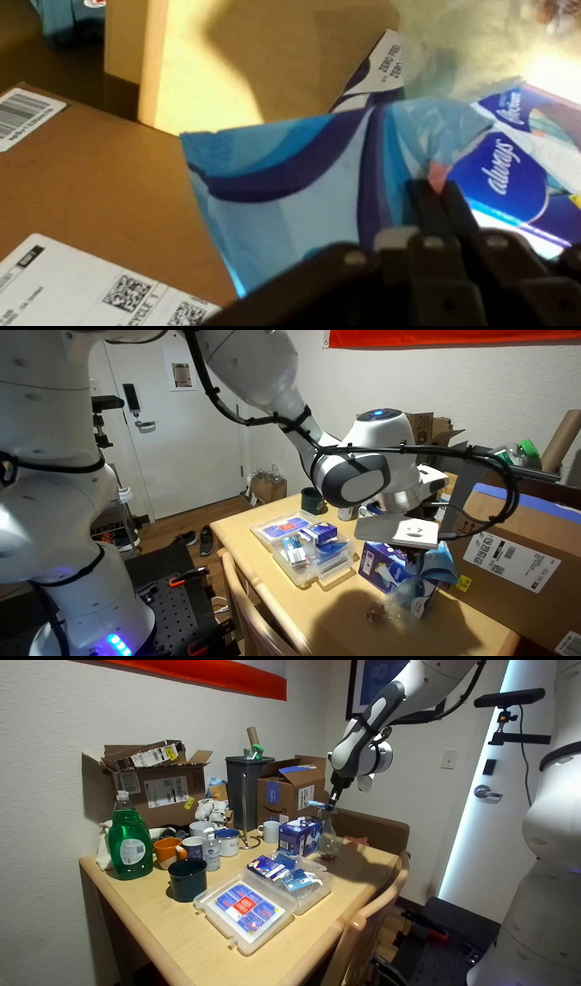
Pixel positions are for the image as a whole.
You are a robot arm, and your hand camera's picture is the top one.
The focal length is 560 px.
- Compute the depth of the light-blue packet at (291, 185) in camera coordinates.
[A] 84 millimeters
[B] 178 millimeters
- B
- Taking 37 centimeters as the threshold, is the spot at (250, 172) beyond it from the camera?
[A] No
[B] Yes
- A
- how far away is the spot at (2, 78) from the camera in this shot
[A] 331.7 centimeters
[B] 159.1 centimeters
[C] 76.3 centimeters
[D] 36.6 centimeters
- C
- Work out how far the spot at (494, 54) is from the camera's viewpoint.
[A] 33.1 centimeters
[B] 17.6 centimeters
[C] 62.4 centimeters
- A
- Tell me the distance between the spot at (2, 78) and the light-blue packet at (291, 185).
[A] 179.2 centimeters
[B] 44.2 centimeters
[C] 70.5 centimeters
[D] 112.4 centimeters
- C
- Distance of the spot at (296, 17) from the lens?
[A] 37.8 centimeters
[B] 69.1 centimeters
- A
